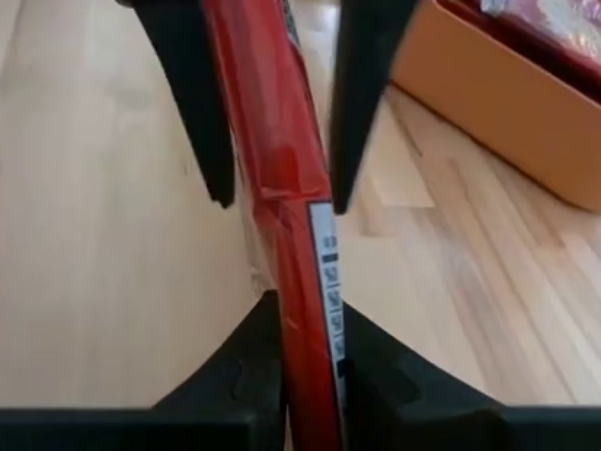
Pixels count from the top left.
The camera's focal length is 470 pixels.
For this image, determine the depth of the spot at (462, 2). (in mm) 377 millimetres
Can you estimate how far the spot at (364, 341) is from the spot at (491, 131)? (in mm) 338 millimetres
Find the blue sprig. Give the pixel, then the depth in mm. no blue sprig in this image
